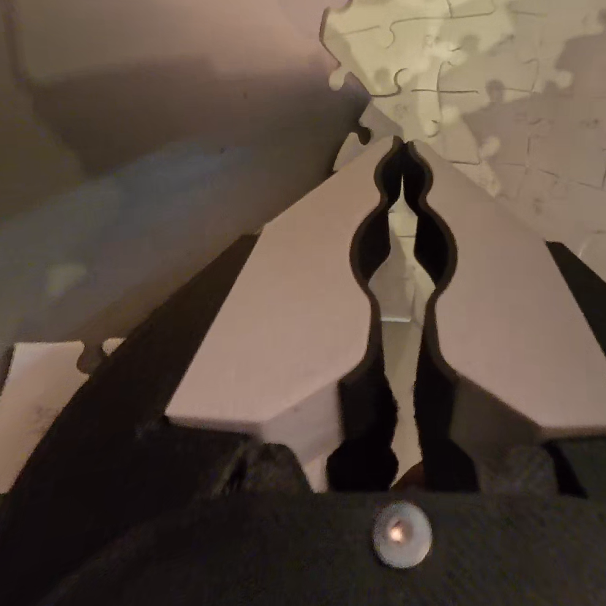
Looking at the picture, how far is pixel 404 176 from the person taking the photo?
120 mm

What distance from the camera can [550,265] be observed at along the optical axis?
0.083 m

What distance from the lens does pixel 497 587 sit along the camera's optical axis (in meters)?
0.050

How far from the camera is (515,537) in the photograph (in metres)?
0.053

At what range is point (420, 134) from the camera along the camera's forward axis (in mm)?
132

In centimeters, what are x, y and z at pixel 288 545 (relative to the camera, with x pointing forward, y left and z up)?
(5.6, 0.0, -2.2)

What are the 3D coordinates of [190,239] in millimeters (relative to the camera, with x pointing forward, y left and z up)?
(128, 26, 18)

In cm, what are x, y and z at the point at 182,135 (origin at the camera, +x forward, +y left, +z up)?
(12.5, 2.9, 4.4)

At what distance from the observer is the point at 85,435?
2.89 inches

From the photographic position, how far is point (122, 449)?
0.235ft

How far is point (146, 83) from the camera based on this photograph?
12.2 centimetres

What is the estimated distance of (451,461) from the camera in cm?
15.1
